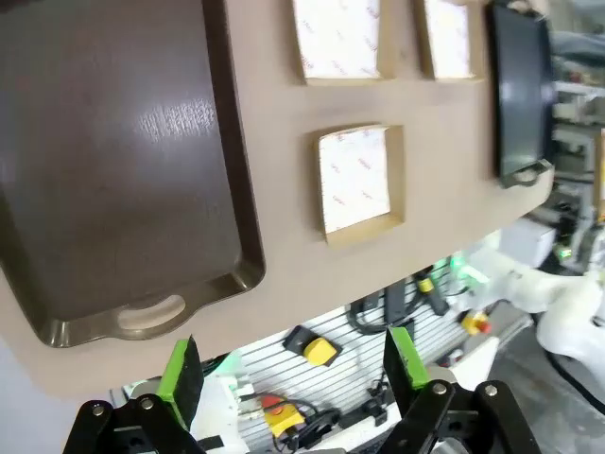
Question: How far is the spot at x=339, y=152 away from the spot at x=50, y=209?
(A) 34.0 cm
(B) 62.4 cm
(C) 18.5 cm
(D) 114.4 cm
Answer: A

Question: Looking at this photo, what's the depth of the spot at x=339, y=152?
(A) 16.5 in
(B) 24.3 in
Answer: A

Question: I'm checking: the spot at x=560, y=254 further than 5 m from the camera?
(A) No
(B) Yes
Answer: A

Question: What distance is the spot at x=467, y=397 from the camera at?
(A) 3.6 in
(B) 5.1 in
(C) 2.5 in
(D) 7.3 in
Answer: A

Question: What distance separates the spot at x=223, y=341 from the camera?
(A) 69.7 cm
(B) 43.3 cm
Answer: B

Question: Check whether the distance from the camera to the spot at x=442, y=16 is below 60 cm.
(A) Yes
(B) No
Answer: A

